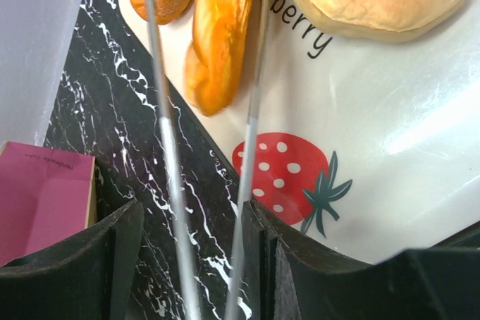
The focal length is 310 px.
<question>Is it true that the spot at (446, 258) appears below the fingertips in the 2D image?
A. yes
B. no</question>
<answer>A</answer>
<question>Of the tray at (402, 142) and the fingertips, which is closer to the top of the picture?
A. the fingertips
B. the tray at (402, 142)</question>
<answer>B</answer>
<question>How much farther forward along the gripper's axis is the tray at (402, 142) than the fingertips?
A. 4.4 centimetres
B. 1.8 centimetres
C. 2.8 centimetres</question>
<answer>C</answer>
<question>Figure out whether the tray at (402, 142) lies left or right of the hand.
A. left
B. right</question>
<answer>B</answer>
